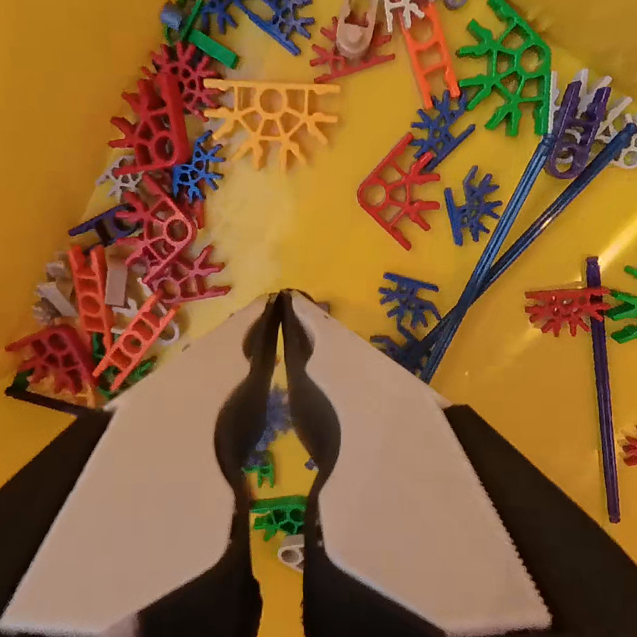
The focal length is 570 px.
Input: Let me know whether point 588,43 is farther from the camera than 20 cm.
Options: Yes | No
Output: No
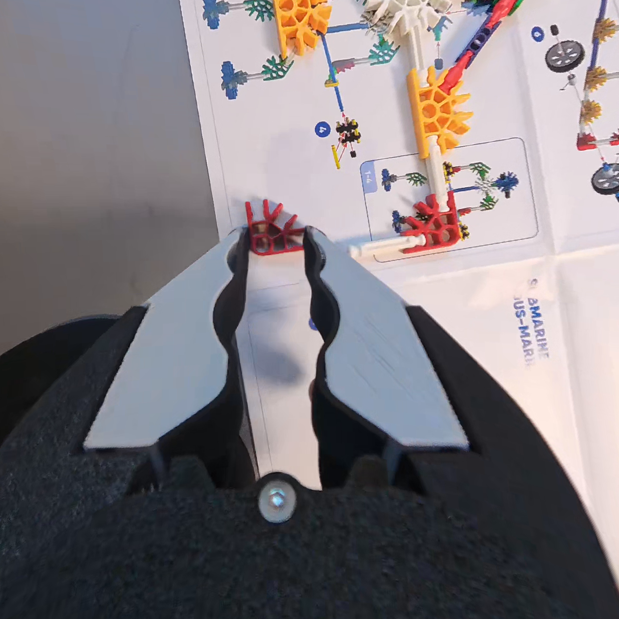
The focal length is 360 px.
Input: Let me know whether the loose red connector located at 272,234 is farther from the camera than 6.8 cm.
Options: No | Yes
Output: Yes
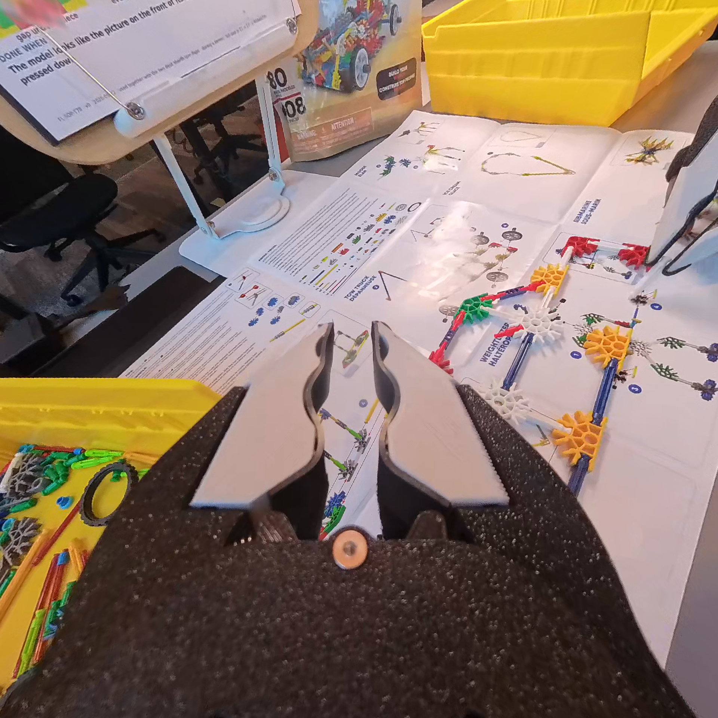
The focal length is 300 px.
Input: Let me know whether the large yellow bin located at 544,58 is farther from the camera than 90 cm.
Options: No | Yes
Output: No
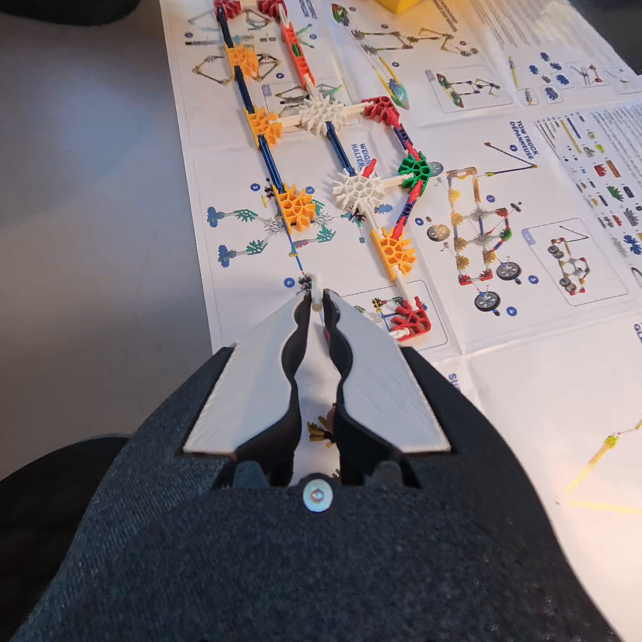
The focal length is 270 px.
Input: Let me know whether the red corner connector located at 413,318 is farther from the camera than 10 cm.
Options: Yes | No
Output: Yes
